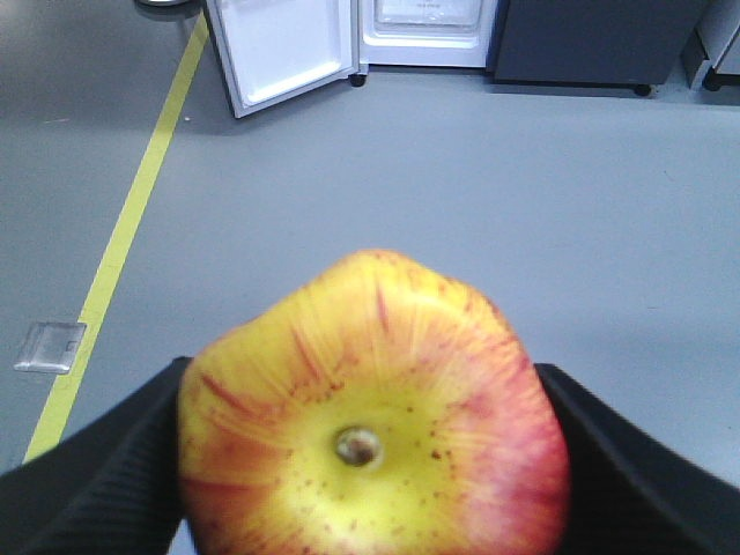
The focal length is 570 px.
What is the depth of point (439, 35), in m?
1.647
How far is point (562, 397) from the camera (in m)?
0.105
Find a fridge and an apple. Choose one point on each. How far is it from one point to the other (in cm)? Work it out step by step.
Fridge: at (281, 49), depth ~ 144.1 cm
Apple: at (374, 416), depth ~ 9.8 cm
Offset across the image ~ 60.0 cm
Depth offset = 144.1 - 9.8 = 134.3 cm
Total distance = sqrt(offset across the image**2 + depth offset**2) = sqrt(60.0**2 + 134.3**2) = 147.1 cm
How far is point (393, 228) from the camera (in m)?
1.375
